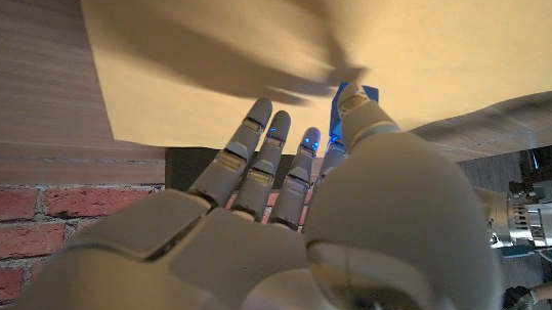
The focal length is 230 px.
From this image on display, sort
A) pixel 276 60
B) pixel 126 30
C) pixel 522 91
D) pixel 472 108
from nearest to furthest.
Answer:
pixel 126 30
pixel 276 60
pixel 522 91
pixel 472 108

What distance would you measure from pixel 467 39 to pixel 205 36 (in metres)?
0.142

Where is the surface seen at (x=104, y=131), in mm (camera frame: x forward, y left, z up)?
(239, 162, 20)

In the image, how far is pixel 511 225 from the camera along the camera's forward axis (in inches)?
9.23

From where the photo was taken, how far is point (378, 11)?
104 mm

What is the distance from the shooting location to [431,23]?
0.364 ft

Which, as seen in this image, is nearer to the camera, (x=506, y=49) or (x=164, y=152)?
(x=506, y=49)

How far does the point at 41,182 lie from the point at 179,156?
390 mm

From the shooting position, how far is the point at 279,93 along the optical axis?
177 millimetres

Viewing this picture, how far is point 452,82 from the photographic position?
0.167 meters

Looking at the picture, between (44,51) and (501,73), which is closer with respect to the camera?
(44,51)

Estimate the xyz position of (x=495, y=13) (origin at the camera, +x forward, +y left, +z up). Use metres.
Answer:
(0.105, -0.108, 0.064)

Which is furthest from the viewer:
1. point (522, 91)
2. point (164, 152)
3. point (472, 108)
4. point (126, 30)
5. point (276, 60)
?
point (164, 152)

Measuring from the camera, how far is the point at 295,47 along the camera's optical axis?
128 mm

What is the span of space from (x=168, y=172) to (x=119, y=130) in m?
0.074

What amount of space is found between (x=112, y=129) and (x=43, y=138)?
77mm

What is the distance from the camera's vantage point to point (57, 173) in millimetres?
416

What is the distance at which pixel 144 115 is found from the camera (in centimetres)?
20.5

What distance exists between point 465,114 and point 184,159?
32.7cm

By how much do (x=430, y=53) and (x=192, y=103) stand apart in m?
0.170

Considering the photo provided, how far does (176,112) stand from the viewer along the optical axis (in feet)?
0.666

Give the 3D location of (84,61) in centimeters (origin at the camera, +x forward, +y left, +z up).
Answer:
(13.8, 10.2, 4.6)

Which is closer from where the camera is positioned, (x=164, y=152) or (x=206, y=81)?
(x=206, y=81)
